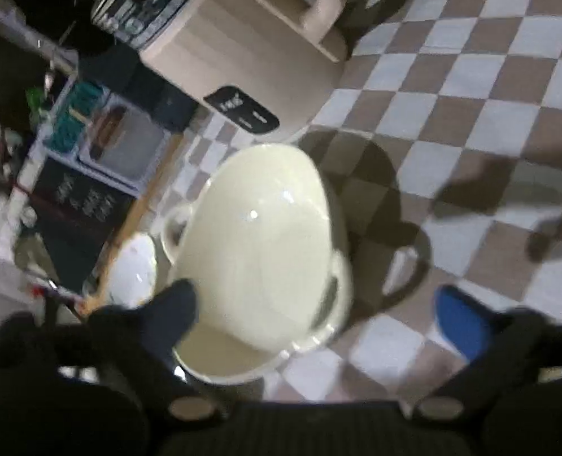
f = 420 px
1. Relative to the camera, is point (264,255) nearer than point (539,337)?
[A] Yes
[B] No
B
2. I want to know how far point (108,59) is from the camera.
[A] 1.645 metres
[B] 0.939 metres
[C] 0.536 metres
A
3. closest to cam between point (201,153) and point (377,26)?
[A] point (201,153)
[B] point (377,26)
B
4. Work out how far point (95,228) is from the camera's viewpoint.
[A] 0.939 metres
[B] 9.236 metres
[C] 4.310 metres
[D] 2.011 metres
D
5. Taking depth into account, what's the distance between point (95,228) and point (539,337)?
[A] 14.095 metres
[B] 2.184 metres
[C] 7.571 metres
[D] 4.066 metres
B
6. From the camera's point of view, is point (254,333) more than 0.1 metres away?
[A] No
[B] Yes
B
